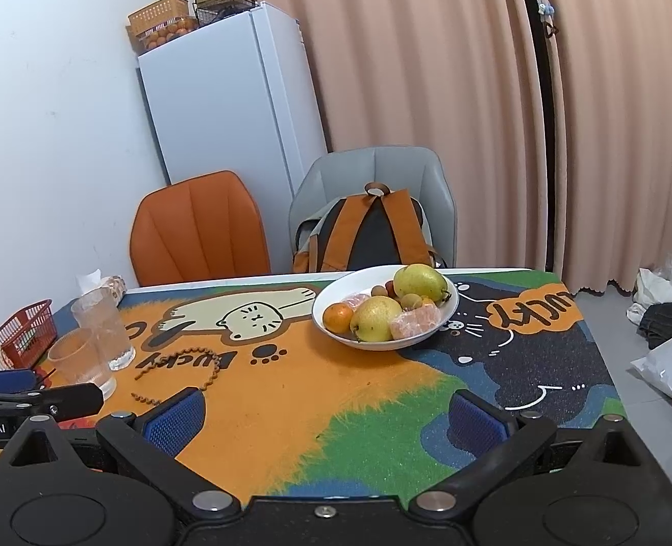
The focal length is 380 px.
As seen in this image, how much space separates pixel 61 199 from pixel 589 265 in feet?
7.07

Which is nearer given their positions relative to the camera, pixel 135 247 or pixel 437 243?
pixel 437 243

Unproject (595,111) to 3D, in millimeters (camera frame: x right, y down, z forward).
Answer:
(1103, -708, 1234)

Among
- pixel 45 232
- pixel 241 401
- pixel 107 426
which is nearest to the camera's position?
pixel 107 426

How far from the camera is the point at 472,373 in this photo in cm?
41.5

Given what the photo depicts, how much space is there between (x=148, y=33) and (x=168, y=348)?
1.20m

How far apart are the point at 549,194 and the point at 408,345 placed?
143.0cm

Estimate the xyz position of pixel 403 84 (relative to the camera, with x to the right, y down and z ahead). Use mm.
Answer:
(288, -796, 1451)

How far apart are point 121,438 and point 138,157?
54.87 inches

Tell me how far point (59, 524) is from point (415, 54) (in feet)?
5.48

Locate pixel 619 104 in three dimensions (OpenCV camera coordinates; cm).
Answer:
(123.0, -75.8, 118.8)

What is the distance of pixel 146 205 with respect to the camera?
3.949 ft

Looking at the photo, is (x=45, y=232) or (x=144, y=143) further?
(x=144, y=143)

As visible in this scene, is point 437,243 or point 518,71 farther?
point 518,71

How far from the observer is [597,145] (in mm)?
1299

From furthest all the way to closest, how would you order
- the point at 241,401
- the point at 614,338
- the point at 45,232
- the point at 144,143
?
the point at 614,338 → the point at 144,143 → the point at 45,232 → the point at 241,401

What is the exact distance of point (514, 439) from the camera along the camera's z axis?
0.240 ft

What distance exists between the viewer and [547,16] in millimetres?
1101

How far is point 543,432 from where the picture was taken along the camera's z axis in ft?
0.25

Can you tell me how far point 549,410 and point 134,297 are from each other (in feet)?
2.75

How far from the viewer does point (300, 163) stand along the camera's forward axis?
1.24 m

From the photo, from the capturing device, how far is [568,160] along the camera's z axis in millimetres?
1388

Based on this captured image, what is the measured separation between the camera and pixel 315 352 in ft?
1.66
